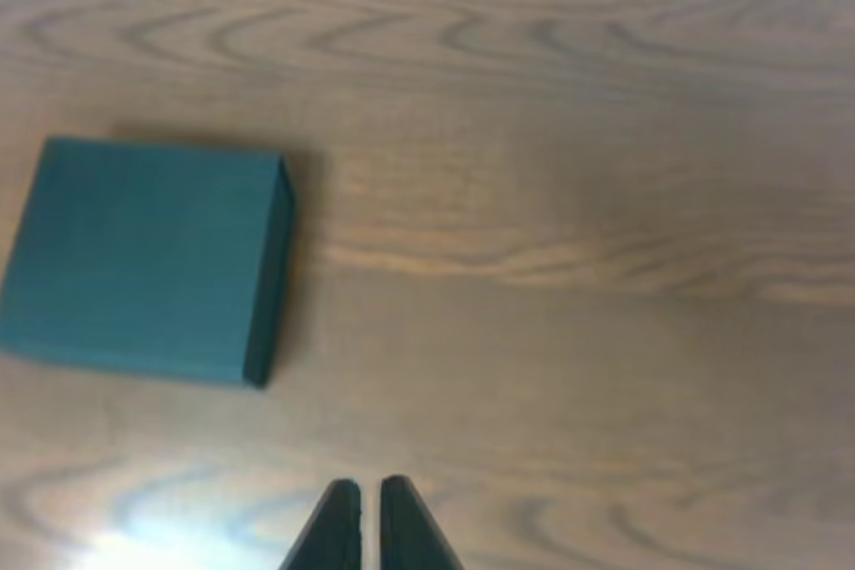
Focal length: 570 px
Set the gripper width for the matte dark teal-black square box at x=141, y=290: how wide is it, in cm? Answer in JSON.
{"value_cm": 21.4}

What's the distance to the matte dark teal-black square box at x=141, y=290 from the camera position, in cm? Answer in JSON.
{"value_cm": 43.2}

